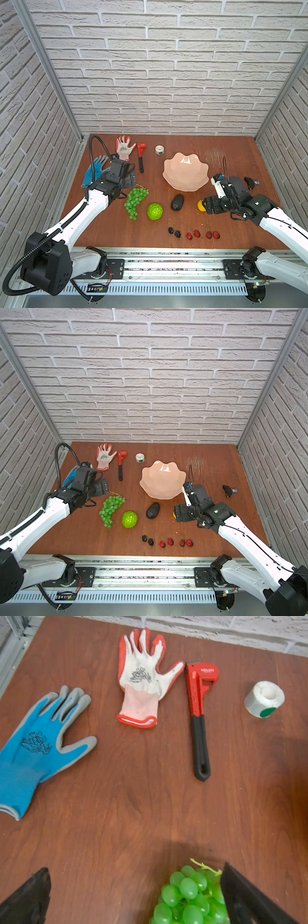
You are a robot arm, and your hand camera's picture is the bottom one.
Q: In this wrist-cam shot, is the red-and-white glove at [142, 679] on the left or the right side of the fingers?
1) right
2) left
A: 1
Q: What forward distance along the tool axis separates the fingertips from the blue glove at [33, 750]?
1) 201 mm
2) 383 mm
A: 1
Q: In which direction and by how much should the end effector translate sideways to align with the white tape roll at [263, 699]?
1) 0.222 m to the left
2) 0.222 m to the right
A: 2
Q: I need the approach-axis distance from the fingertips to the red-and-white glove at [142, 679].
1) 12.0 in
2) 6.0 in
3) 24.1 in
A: 1
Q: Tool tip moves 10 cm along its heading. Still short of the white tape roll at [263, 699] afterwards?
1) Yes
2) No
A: 1
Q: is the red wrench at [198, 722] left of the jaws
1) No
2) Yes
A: 1
